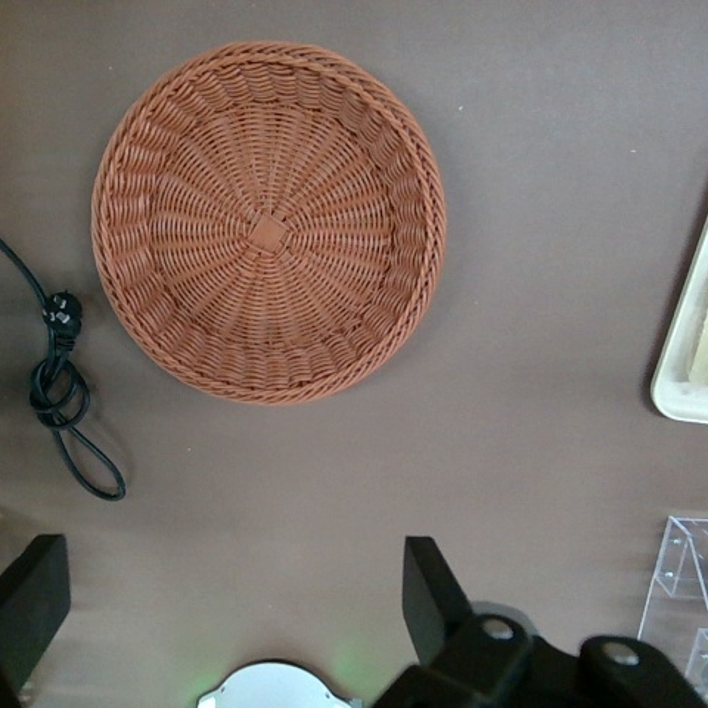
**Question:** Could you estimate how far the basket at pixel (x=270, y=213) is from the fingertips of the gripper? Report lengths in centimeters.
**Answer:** approximately 38.4cm

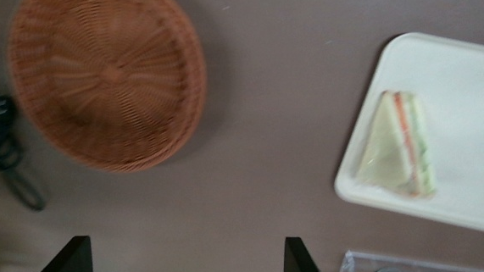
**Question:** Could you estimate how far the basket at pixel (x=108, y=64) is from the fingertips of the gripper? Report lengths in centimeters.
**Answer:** approximately 40.0cm

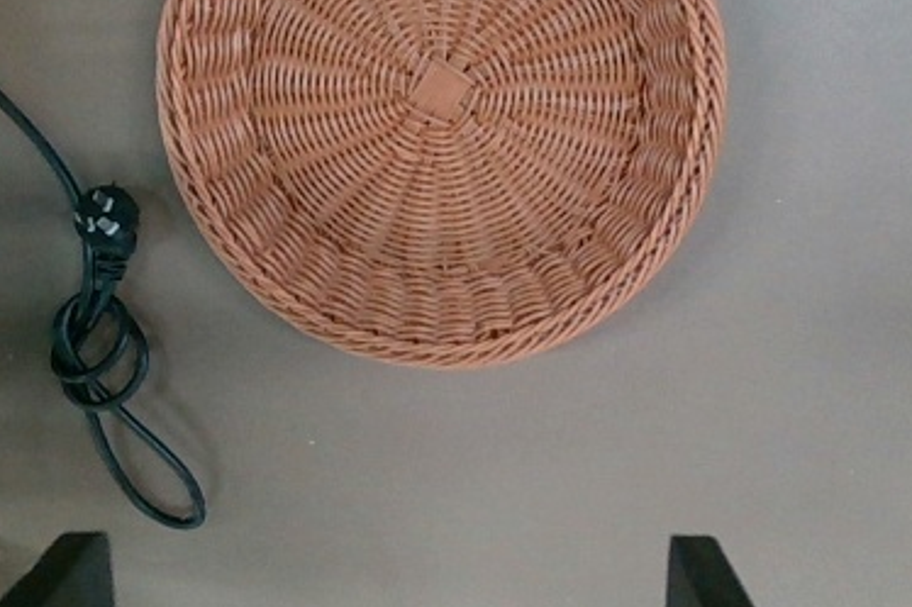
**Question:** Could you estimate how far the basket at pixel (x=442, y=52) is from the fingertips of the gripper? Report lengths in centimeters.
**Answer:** approximately 38.9cm

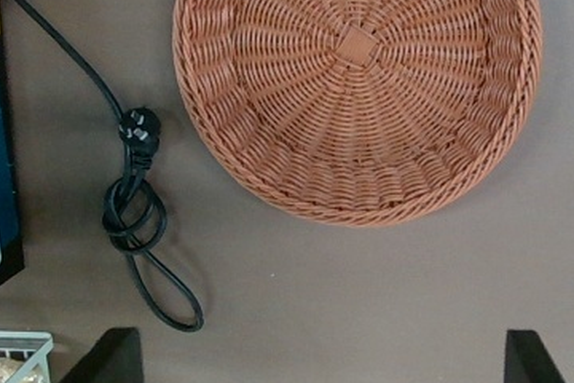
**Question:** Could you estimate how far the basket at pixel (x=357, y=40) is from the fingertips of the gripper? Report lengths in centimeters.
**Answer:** approximately 38.7cm

